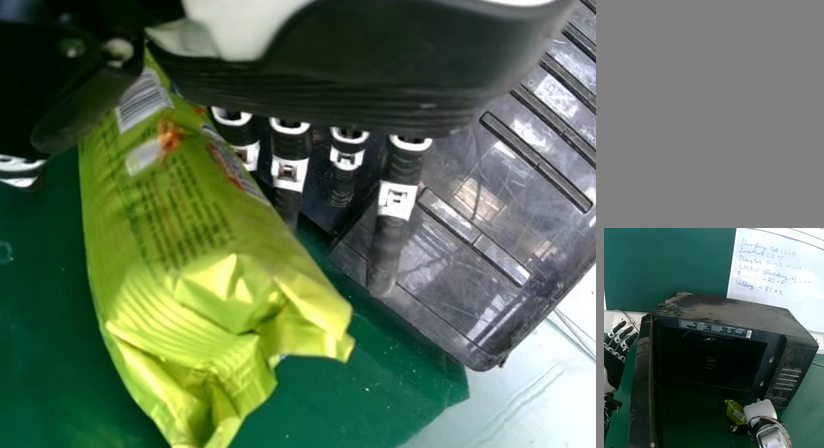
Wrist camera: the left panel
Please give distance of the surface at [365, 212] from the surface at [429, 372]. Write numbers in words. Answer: Nine centimetres.
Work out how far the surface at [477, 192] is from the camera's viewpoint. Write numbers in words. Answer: Eighteen centimetres.
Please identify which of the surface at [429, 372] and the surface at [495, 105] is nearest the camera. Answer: The surface at [495, 105].
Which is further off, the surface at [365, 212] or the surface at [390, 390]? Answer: The surface at [365, 212].
